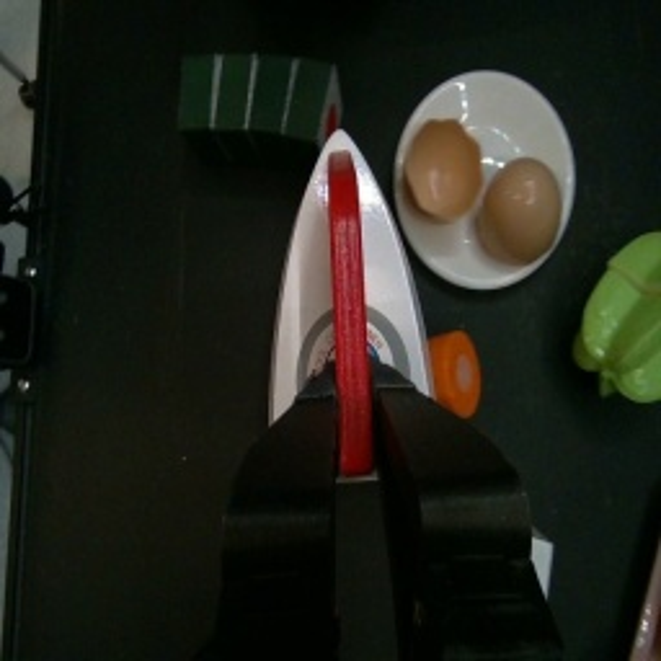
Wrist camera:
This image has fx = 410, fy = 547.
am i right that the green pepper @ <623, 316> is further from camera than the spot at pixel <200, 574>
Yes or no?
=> no
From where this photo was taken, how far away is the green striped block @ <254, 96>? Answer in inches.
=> About 9.0 in.
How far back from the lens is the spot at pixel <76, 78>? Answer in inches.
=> It's about 11.9 in away.
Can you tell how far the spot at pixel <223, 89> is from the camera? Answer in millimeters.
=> 233 mm, roughly.
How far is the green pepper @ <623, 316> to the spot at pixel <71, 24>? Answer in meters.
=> Straight line: 0.397 m.
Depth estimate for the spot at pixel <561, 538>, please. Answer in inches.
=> The depth is 8.6 in.
